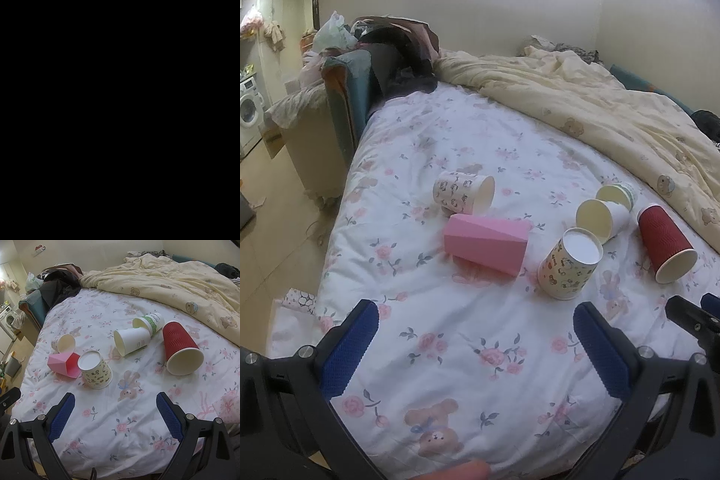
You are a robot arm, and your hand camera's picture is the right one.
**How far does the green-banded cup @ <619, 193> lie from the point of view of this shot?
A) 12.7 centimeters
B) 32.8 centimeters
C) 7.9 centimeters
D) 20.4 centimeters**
B

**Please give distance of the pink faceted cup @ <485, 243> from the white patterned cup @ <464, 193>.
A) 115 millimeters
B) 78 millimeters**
B

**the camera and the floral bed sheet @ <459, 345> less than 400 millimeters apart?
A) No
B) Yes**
B

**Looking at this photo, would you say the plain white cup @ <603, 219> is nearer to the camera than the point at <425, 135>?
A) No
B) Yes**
B

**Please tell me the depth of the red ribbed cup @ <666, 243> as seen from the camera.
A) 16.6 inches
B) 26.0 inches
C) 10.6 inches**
C

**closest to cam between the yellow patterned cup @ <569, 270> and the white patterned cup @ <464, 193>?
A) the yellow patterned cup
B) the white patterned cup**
A

